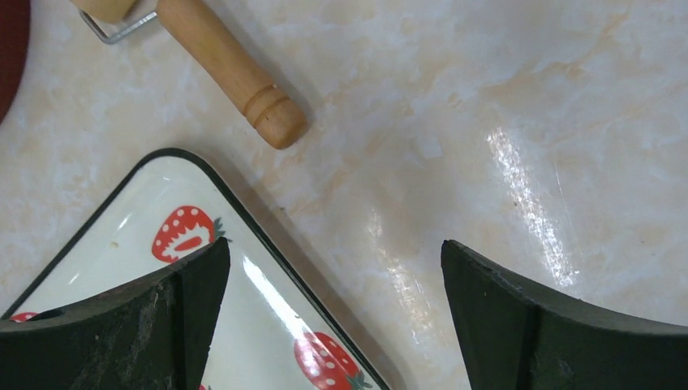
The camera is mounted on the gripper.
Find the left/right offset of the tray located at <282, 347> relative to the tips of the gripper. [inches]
Roughly 1.6 in to the left.
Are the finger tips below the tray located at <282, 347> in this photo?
No.
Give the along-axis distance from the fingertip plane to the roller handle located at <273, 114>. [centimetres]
I'd say 9.0 cm.
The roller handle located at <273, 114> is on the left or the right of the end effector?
Left.
